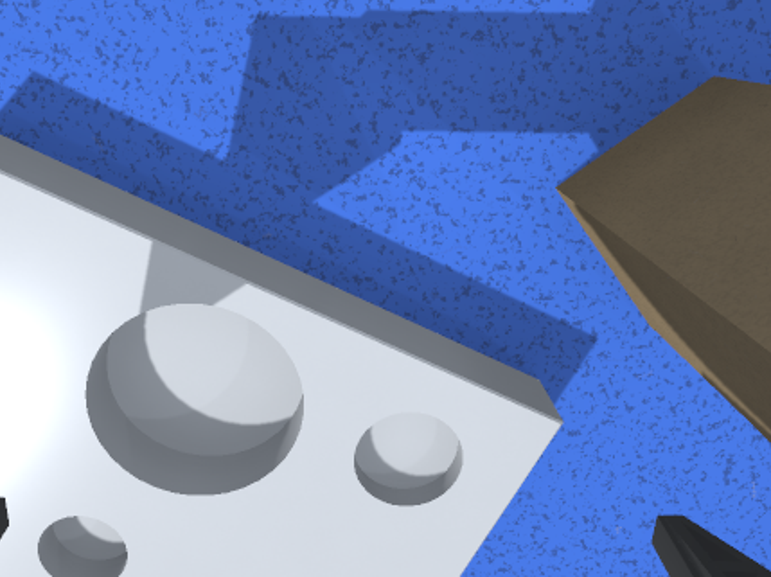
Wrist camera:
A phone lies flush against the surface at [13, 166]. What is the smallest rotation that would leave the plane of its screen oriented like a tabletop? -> approx. 89°
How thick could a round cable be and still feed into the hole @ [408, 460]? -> approx. 1 in
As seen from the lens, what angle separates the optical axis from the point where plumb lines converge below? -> approx. 22°
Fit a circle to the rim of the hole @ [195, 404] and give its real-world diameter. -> approx. 2 in
